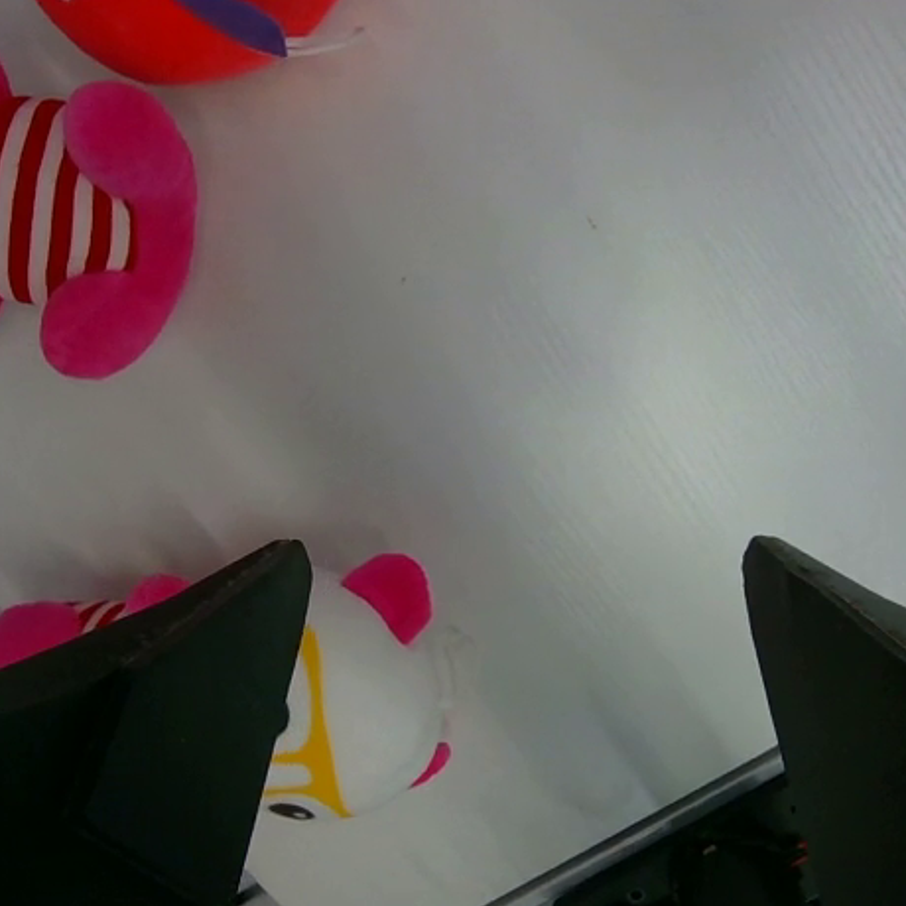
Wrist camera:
(1) How far is the red fish displaced sideways from the gripper fingers?
A: left: 0.122 m B: right: 0.122 m
Solution: A
(2) Looking at this frame, should the TCP go left to align with the striped doll @ [46, 203]?
A: Yes B: No
Solution: A
(3) Given the gripper's current pointing direction, how far ahead of the fingertips is the red fish?
A: 0.185 m B: 0.061 m C: 0.088 m D: 0.128 m
Solution: A
(4) From where this photo was taken, how far away is the striped doll @ [46, 203]?
A: 0.277 m B: 0.417 m
Solution: A
